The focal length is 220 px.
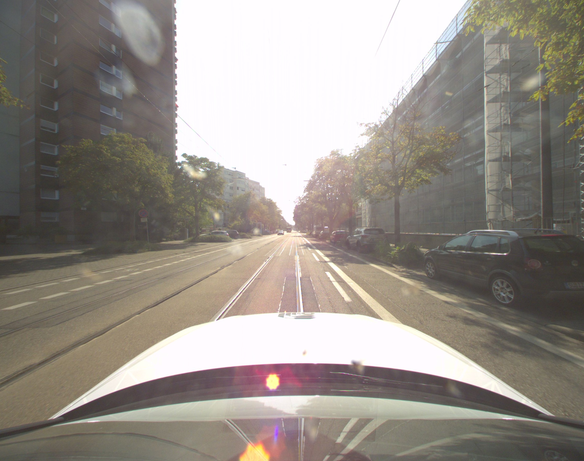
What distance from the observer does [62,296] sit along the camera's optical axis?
5.48 metres

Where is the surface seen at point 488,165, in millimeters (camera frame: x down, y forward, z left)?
(-4413, 15217, -13433)

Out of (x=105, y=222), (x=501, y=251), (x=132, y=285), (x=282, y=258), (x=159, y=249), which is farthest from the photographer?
(x=105, y=222)

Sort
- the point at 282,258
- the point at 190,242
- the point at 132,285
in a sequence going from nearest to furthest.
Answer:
the point at 132,285 → the point at 282,258 → the point at 190,242

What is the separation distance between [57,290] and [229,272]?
445 cm

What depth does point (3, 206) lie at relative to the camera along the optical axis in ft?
105

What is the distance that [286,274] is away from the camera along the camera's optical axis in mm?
7498

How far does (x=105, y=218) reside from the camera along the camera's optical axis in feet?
94.7

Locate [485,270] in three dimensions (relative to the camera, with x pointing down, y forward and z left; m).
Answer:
(0.91, 5.09, -4.41)

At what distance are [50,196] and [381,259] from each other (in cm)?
3890

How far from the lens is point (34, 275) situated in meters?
8.28

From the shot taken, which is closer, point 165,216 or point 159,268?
point 159,268

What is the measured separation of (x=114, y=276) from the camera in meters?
7.75

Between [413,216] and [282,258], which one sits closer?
[282,258]

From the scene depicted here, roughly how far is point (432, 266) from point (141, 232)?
98.9 ft

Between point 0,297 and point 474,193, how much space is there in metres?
28.6

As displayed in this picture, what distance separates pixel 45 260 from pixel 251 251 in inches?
430

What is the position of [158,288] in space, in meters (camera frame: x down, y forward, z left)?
(1.51, 5.95, 3.53)

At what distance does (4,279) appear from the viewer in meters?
7.70

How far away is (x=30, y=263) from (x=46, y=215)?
24.1m

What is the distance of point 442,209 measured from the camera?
24.9 m

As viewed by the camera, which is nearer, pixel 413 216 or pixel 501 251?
pixel 501 251

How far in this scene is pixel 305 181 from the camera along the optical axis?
2658cm
